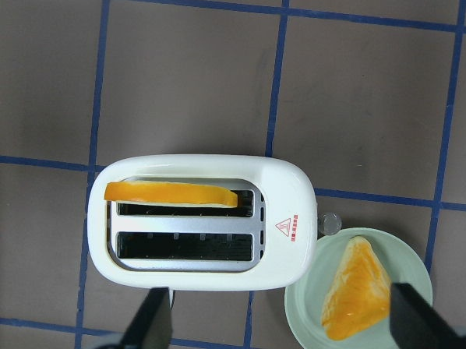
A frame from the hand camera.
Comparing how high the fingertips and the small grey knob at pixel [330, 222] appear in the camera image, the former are lower.
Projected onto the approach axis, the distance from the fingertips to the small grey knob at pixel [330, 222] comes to 20 cm.
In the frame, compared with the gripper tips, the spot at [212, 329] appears lower.
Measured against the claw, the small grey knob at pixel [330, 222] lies right.
